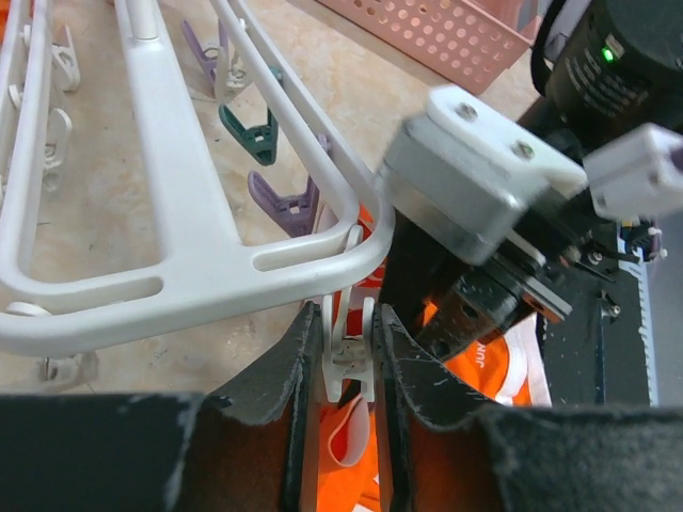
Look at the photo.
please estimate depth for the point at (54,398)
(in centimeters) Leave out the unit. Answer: 3.4
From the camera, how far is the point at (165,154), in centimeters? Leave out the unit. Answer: 16.7
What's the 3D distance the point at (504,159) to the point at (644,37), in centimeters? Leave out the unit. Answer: 7.1
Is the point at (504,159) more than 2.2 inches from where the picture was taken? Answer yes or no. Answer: yes
